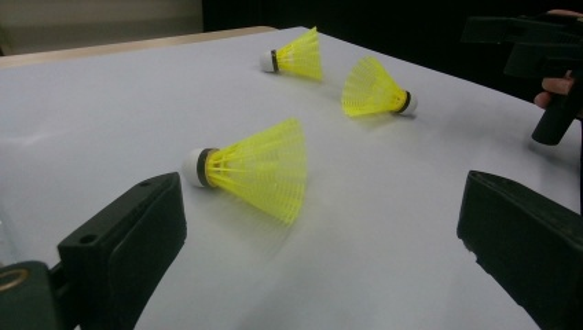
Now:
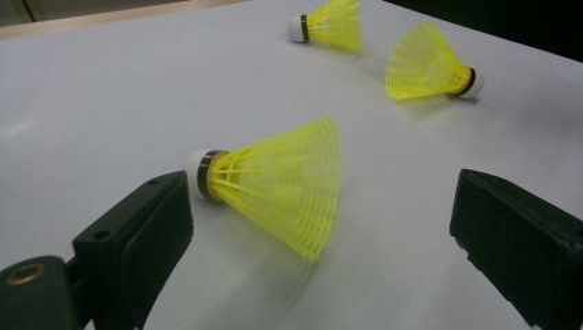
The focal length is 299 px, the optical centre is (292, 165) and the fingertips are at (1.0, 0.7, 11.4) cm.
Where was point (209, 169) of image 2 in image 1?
[206, 161]
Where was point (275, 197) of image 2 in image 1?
[257, 182]
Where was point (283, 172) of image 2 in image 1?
[262, 163]
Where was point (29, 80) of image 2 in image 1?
[35, 101]
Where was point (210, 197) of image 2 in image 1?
[207, 184]
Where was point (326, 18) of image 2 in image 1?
[292, 53]
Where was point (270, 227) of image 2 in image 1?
[253, 205]
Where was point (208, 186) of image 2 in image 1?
[206, 175]
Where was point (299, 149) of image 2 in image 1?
[273, 145]
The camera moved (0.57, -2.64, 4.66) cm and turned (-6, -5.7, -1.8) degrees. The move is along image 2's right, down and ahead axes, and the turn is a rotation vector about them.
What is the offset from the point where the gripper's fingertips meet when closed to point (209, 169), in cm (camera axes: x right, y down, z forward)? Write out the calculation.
Match in image 1: (206, 161)
Lens distortion: small
With the camera's turn undone = (206, 161) rotated by (6, 5.7, 1.8) degrees = (238, 128)
Parallax in y = 128 - 169 = -41 px
Pixels from centre = 128 - 165 = -37 px
Depth = (focal length · move down - pixels from centre · move ahead) / parallax = (299 · (-2.64) - (-37) · 4.66) / (-41) = (-789.36 - (-172.42)) / (-41) = -616.94 / (-41) = 15.0 cm
Right of the camera = (x - centre x) · depth / focal length = (209 - 292) · 15.0 / 299 = -4.2 cm
Down from the camera = (y - centre y) · depth / focal length = (169 - 165) · 15.0 / 299 = 0.2 cm
Offset = (right, down, depth) - fingertips = (-4.2, 0.2, 15.0) - (1.0, 0.7, 11.4) = (-5.2, -0.5, 3.6) cm
Between the fingers? no
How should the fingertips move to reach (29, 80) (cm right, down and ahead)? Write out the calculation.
Match in image 1: (35, 101)
Lens distortion: small
With the camera's turn undone = (35, 101) rotated by (6, 5.7, 1.8) degrees = (79, 66)
Parallax in x = 79 - 29 = 50 px
Pixels from centre = 79 - 292 = -213 px
Depth = (focal length · move right - pixels from centre · move ahead) / parallax = (299 · 0.57 - (-213) · 4.66) / 50 = (170.43 - (-992.58)) / 50 = 1163.01 / 50 = 23.3 cm
Right of the camera ≈ -20.7 cm
Down from the camera ≈ -6.6 cm
Offset = (right, down, depth) - fingertips = (-20.7, -6.6, 23.3) - (1.0, 0.7, 11.4) = (-21.7, -7.3, 11.9) cm
Between the fingers? no
